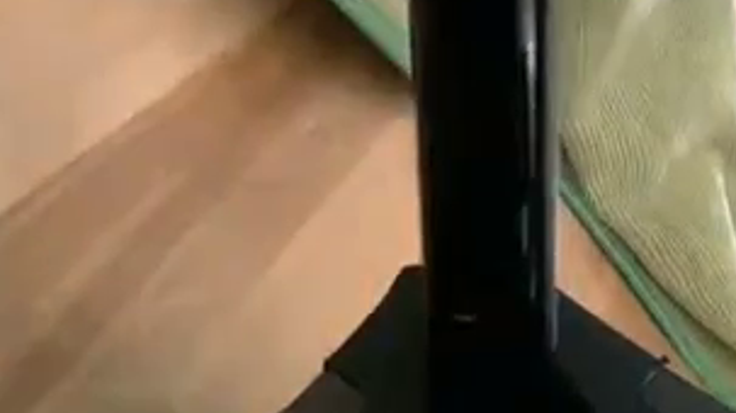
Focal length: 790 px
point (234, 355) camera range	0.16 m
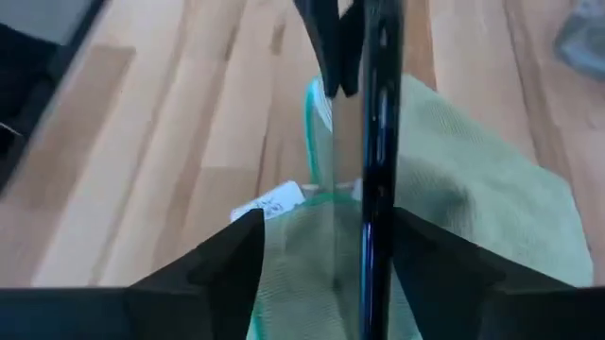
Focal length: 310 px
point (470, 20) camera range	0.29 m
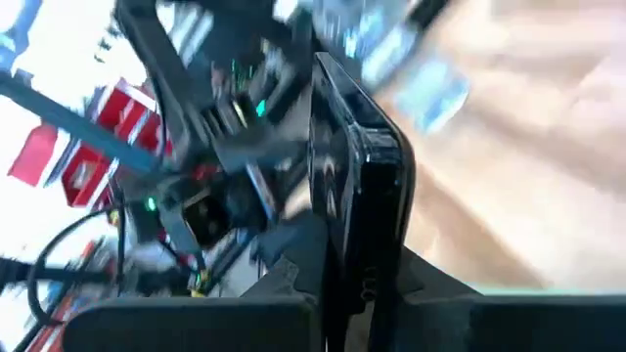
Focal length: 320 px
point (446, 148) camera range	0.36 m
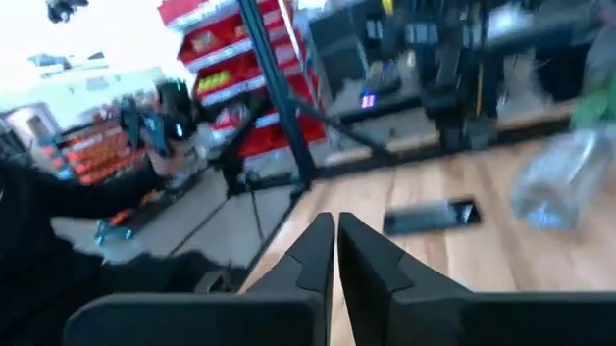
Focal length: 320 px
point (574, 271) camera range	0.35 m
